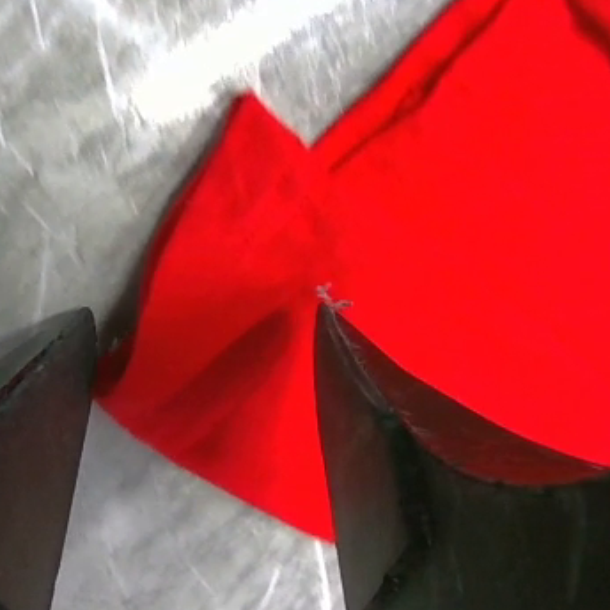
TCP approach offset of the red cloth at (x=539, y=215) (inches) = 1.7
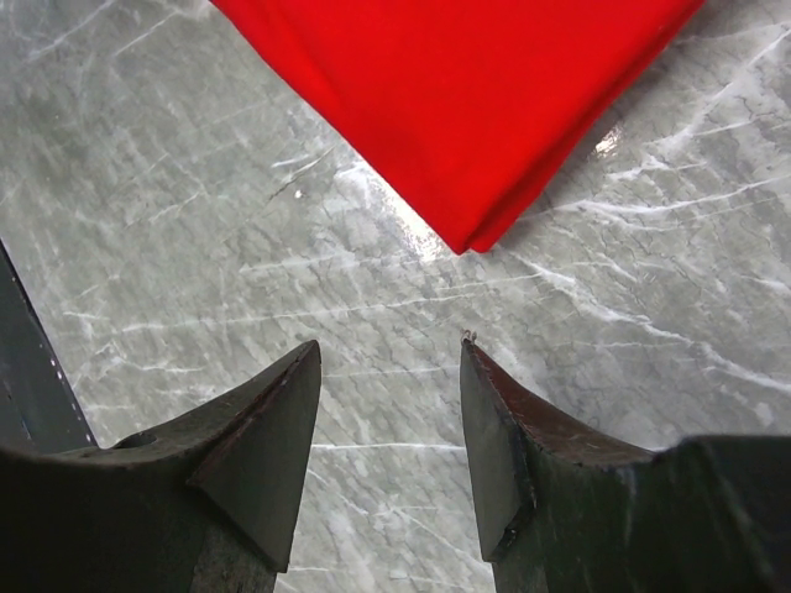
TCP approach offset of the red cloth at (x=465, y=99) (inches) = 3.8
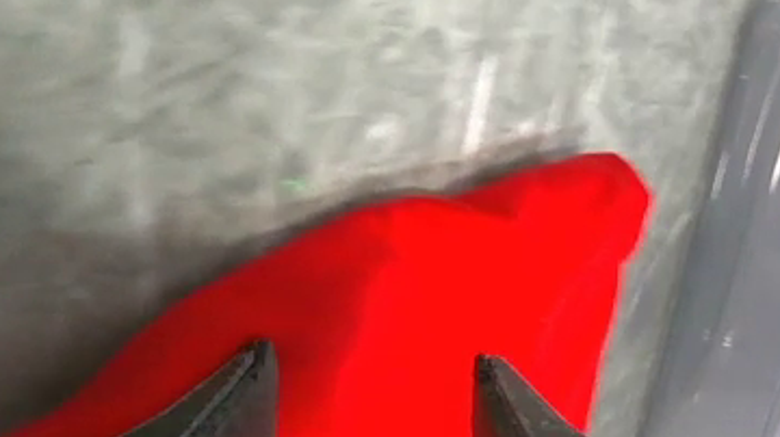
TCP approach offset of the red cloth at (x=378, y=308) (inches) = 1.3
